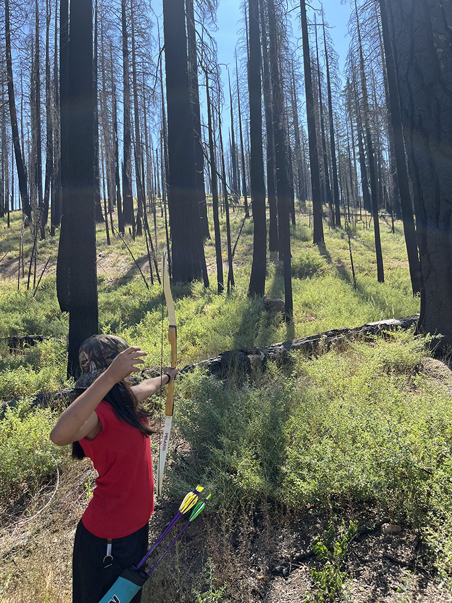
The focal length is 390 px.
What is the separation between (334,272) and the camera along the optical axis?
1519 cm

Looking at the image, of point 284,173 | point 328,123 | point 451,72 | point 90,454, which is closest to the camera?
point 90,454

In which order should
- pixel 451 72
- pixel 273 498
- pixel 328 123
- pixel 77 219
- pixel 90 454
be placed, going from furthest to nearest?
pixel 328 123 > pixel 77 219 > pixel 451 72 > pixel 273 498 > pixel 90 454

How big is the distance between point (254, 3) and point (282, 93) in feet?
7.99

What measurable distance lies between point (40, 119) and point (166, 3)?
43.5ft

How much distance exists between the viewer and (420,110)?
5.28m

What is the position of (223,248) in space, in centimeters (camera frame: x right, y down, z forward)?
(-15, -302, 2197)

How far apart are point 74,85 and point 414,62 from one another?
5461 millimetres

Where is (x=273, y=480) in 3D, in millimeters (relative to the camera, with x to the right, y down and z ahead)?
(382, 1424, 3092)

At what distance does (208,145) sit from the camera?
460 inches

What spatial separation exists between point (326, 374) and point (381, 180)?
140 ft

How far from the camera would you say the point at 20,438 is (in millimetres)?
3959

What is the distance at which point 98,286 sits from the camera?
15.5 metres

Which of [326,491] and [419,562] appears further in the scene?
[326,491]

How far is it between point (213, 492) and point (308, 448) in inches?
33.9

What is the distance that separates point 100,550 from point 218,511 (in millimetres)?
1143

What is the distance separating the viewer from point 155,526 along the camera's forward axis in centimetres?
309

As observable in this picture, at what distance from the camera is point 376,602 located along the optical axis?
1.96 metres

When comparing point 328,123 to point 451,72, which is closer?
point 451,72

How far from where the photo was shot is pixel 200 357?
22.0 ft

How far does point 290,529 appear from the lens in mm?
2744

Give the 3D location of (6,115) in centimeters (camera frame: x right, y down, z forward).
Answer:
(-1204, -1022, 2133)

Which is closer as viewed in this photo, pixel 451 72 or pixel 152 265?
pixel 451 72
